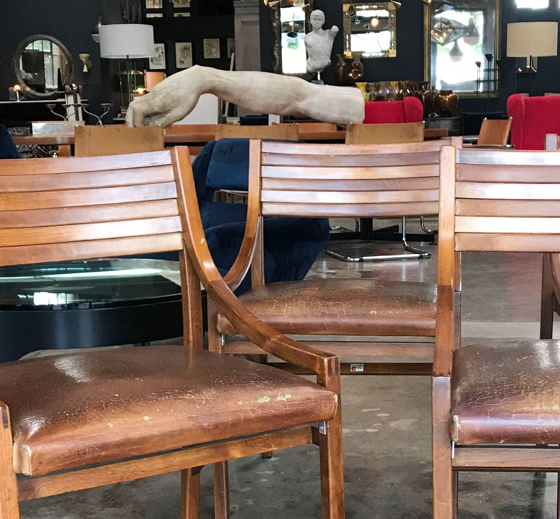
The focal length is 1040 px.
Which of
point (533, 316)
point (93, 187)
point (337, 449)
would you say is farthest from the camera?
point (533, 316)

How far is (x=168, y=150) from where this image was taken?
193 centimetres

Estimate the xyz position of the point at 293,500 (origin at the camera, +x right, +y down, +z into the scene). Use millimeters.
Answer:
(30, 560, 2402)

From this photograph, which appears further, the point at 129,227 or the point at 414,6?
the point at 414,6

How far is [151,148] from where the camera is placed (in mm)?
5678

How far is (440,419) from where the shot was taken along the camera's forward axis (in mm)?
1428

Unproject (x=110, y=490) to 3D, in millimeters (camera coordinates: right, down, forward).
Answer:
(-404, 553, 2495)

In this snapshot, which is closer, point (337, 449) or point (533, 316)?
point (337, 449)

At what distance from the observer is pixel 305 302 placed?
2226mm

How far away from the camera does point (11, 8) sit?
510 inches

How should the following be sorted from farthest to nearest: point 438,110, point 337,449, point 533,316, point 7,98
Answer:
point 7,98
point 438,110
point 533,316
point 337,449

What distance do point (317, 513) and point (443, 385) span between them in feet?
3.19

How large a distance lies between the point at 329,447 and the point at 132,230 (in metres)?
0.58

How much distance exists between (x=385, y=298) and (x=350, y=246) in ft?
15.0

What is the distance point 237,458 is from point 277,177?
0.69 m

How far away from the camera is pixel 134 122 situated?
4.11 m

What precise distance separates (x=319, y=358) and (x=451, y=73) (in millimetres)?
13800

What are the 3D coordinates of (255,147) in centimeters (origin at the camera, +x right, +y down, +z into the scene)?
(-6, -26, 245)

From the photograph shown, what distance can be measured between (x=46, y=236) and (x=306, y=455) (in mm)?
1169

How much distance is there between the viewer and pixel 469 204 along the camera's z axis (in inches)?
70.2

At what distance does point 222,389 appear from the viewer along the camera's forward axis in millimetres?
1542

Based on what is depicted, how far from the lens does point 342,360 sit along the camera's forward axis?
10.9 ft

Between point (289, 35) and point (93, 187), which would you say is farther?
point (289, 35)
